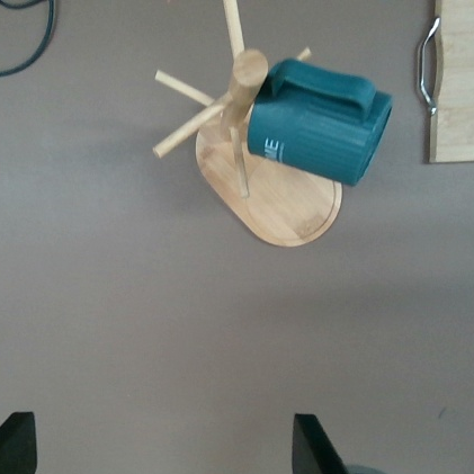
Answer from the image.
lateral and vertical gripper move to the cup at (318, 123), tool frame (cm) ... right 10.6 and up 16.3
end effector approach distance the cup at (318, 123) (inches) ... 7.2
